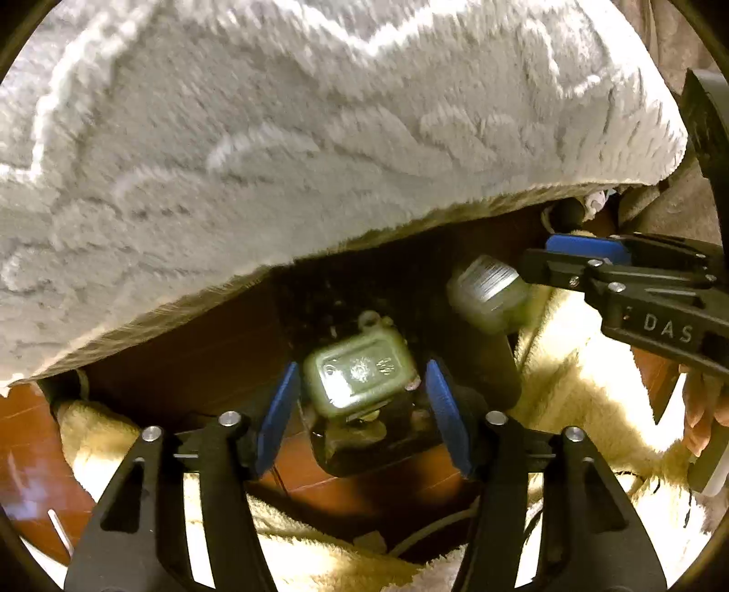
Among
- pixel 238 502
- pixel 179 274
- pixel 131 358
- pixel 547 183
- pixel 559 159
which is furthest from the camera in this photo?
pixel 131 358

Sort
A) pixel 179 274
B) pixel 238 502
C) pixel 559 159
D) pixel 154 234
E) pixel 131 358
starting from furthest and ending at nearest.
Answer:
pixel 131 358, pixel 559 159, pixel 179 274, pixel 154 234, pixel 238 502

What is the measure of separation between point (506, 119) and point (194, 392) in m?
0.433

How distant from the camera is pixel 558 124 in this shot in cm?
9.5

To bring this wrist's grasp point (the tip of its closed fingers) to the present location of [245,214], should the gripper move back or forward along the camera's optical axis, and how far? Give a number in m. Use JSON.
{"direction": "back", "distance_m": 0.050}

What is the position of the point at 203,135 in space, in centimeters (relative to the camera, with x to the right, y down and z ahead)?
(-3.8, -3.7, 5.0)

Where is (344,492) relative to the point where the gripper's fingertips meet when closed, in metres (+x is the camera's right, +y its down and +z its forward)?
(-0.031, 0.262, 0.210)

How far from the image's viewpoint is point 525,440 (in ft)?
0.213

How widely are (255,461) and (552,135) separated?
0.182 metres

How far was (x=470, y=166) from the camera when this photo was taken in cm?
10.9

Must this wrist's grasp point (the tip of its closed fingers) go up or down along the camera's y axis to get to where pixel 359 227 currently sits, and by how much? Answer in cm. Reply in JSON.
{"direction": "up", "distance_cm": 6.3}

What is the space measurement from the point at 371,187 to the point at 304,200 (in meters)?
0.026

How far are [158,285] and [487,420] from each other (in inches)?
4.77

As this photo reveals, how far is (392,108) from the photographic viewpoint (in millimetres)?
68

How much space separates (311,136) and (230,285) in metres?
0.076

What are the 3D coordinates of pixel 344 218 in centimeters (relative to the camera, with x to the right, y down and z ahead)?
(-0.8, -2.9, 10.9)

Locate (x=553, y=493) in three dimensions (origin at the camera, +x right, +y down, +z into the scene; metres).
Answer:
(0.050, 0.054, 0.047)

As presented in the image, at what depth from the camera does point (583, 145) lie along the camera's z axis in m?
0.118

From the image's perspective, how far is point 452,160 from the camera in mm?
102

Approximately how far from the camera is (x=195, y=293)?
0.102 metres

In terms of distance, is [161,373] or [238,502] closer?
[238,502]

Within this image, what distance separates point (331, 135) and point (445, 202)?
0.077 meters

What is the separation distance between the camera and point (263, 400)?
0.284 ft

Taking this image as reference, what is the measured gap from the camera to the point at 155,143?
44mm

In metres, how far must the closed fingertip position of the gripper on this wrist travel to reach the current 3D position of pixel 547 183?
0.167

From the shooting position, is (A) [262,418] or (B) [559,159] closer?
(A) [262,418]

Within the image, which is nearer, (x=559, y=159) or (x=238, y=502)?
(x=238, y=502)
